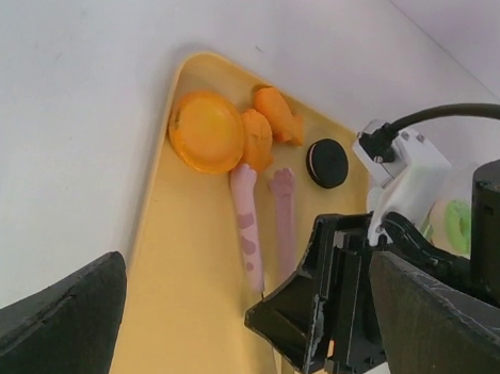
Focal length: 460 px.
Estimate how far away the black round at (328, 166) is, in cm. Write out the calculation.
Physical size: about 4.5 cm
Edges: (318, 141), (336, 185)
Size in the image = sqrt((336 - 318)^2 + (185 - 141)^2) = 48 px
Distance = focal length * physical size / size in the image = 460 * 4.5 / 48 = 43.1 cm
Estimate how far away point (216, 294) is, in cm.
35.0
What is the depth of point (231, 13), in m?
0.403
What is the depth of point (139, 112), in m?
0.335
